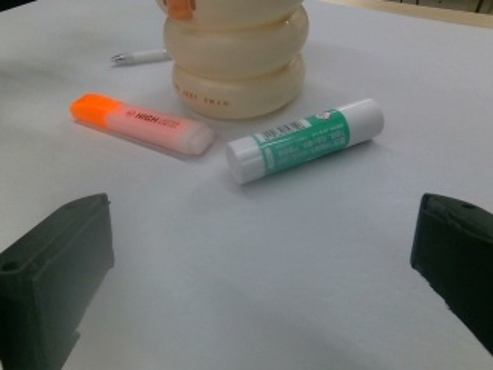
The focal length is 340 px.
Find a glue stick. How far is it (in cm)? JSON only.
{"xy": [305, 139], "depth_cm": 18.9}
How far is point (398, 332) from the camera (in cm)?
13.2
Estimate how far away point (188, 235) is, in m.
0.175
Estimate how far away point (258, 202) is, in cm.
18.6
